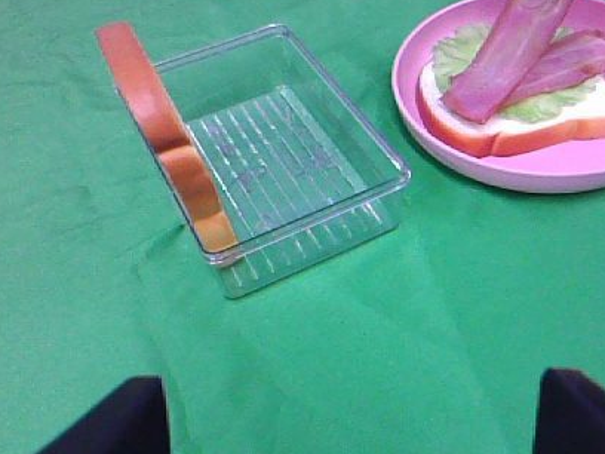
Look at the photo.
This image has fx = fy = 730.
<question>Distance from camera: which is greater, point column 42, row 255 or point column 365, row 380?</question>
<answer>point column 42, row 255</answer>
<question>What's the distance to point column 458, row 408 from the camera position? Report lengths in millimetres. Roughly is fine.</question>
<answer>383 millimeters</answer>
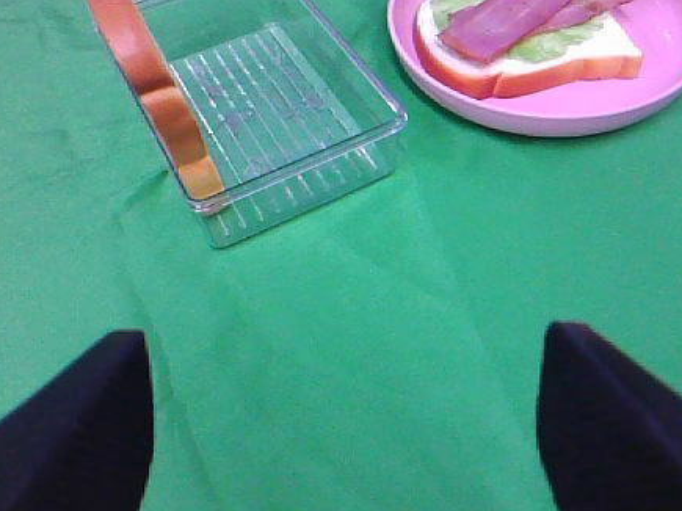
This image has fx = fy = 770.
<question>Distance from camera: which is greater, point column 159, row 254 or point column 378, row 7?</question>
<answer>point column 378, row 7</answer>
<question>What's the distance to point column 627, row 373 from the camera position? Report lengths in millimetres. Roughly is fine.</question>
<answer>102 millimeters</answer>
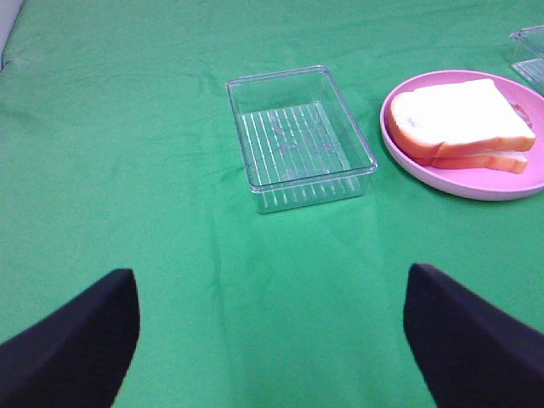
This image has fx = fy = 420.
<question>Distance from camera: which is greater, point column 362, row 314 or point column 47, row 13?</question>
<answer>point column 47, row 13</answer>
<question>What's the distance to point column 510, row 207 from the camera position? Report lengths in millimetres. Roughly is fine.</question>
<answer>444 millimeters</answer>
